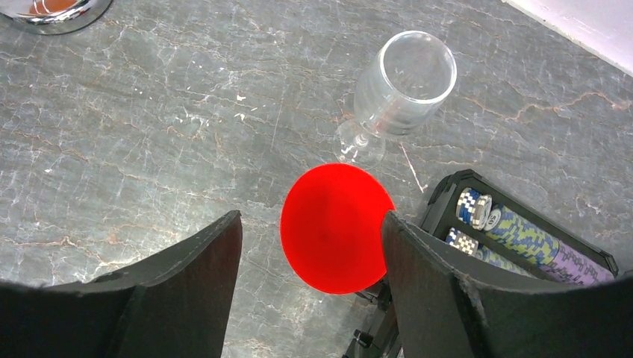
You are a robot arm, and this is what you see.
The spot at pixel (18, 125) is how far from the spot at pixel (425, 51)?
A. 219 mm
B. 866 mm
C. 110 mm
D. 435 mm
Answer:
D.
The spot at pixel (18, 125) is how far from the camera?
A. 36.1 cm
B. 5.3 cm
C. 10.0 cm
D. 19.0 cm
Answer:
A.
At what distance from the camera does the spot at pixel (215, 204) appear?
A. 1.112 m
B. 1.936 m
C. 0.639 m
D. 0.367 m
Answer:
D.
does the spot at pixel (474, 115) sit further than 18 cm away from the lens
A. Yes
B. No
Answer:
A.
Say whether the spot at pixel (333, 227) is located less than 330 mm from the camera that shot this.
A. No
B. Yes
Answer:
B.
